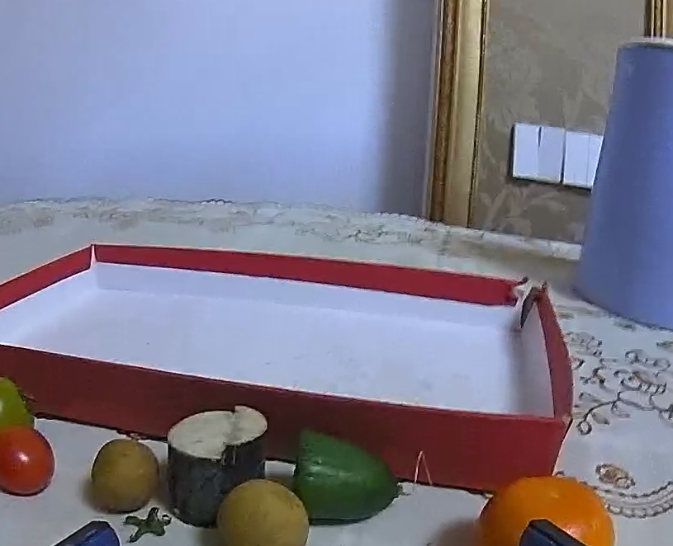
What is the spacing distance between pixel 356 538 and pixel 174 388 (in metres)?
0.092

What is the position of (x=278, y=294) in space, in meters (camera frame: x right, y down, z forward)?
(-0.039, 0.014, 0.415)

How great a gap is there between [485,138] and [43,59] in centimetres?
83.2

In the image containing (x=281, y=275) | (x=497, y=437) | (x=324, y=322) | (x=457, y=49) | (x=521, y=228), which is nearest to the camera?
(x=497, y=437)

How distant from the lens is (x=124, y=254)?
0.438m

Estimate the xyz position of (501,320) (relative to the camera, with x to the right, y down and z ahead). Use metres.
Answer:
(0.106, 0.029, 0.388)

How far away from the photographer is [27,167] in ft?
3.655

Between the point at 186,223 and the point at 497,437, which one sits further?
the point at 186,223

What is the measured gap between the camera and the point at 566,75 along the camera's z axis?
941mm

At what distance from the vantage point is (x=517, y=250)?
651 millimetres

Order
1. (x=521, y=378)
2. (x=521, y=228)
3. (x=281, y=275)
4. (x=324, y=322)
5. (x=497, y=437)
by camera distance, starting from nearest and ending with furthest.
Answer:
(x=497, y=437) → (x=521, y=378) → (x=324, y=322) → (x=281, y=275) → (x=521, y=228)

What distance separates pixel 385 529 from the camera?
19.8 cm

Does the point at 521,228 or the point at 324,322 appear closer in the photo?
the point at 324,322

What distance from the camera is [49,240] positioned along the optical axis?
61.9 centimetres

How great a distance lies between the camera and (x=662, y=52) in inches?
16.31

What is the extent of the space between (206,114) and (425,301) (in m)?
0.803

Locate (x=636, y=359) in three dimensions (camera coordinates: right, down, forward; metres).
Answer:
(0.196, 0.050, 0.367)

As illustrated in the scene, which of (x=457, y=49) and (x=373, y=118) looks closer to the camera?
(x=457, y=49)

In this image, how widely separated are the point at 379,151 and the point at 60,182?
61.0 cm

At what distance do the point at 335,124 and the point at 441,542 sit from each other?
37.57 inches

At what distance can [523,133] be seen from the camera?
964 millimetres

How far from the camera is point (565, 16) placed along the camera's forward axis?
91.9cm

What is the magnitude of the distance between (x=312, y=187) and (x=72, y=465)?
0.913 meters
